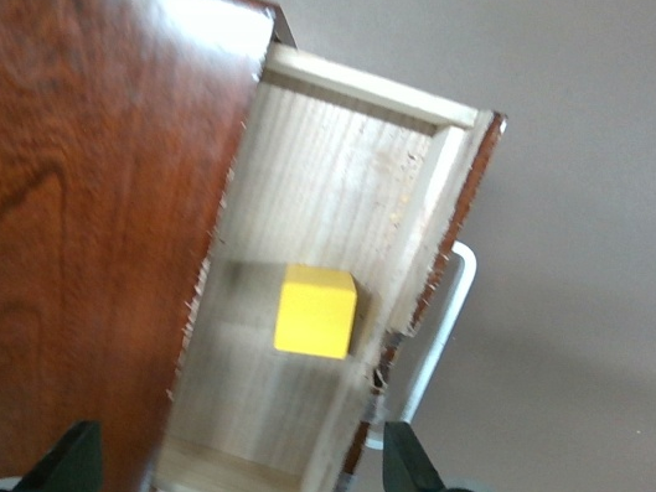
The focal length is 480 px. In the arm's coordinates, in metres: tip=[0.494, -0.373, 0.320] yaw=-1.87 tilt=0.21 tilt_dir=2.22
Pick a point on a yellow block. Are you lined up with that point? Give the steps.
Yellow block: at (318, 295)
Spot straight below the gripper: (287, 291)
Gap right in the picture ≈ 0.021 m
Gap up in the picture ≈ -0.003 m
Picture right, in the arm's axes = (cos(yaw), sin(yaw)) = (cos(-1.87), sin(-1.87)) = (-0.295, -0.956)
Picture up, in the arm's axes = (-sin(yaw), cos(yaw)) = (0.956, -0.295)
Move = gap right × picture right + gap up × picture up = 0.021 × (-0.295, -0.956) + (-0.003) × (0.956, -0.295) = (-0.009, -0.019) m
Goal = tip + move = (0.494, -0.373) + (-0.009, -0.019) = (0.485, -0.392) m
Distance to move = √((-0.009)² + (-0.019)²) = 0.021 m
Lined up (within 0.02 m)? 0.021 ≥ 0.02, so no
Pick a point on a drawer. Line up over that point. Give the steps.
Drawer: at (360, 165)
Spot straight below the gripper: (287, 291)
Gap right in the picture ≈ 0.049 m
Gap up in the picture ≈ 0.077 m
Picture right, in the arm's axes = (cos(yaw), sin(yaw)) = (cos(-1.87), sin(-1.87)) = (-0.295, -0.956)
Picture up, in the arm's axes = (-sin(yaw), cos(yaw)) = (0.956, -0.295)
Move = gap right × picture right + gap up × picture up = 0.049 × (-0.295, -0.956) + 0.077 × (0.956, -0.295) = (0.059, -0.070) m
Goal = tip + move = (0.494, -0.373) + (0.059, -0.070) = (0.553, -0.443) m
Distance to move = √(0.059² + (-0.070)²) = 0.092 m
Lined up before moving (within 0.02 m)? 0.092 ≥ 0.02, so no
